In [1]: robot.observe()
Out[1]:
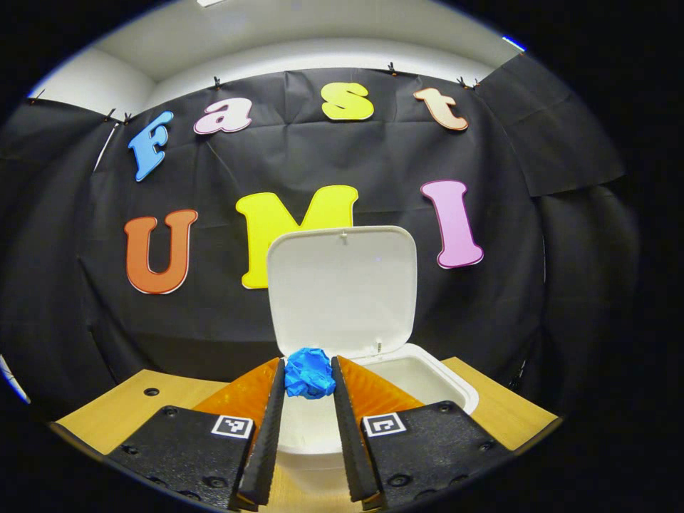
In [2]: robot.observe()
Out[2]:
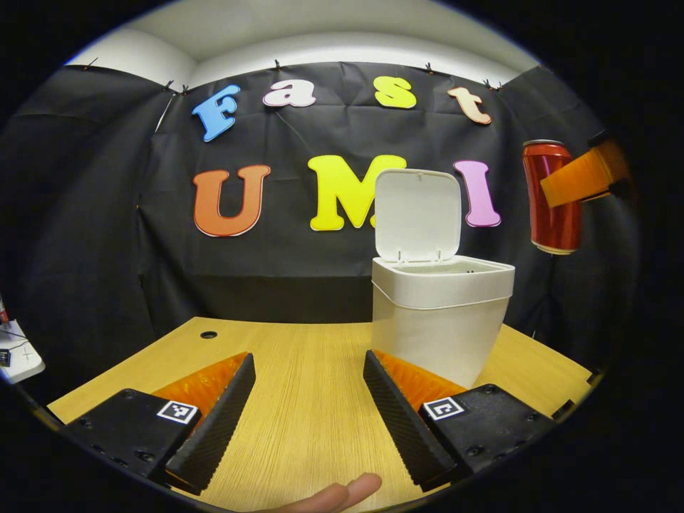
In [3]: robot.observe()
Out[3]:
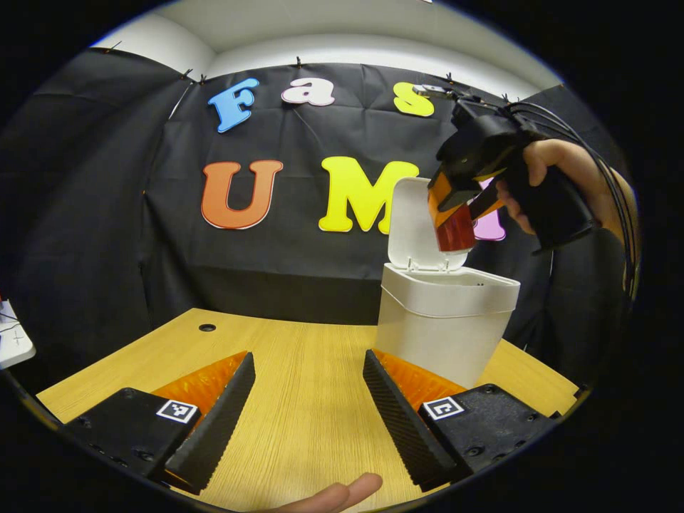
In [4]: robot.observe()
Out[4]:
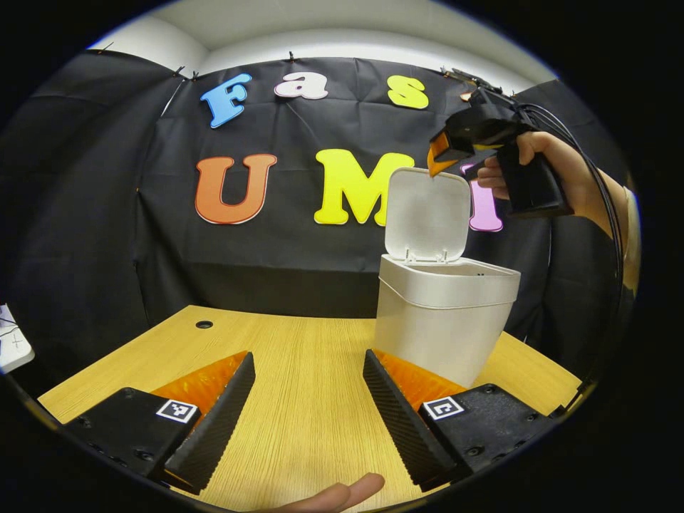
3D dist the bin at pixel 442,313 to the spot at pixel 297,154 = 70.0 cm
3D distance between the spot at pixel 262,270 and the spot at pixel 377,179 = 51.1 cm
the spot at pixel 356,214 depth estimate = 72.7 cm
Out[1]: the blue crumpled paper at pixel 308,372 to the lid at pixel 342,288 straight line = 15.8 cm
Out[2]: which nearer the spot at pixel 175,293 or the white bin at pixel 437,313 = the white bin at pixel 437,313
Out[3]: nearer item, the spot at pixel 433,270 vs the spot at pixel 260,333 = the spot at pixel 433,270
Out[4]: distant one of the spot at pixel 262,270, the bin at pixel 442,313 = the spot at pixel 262,270
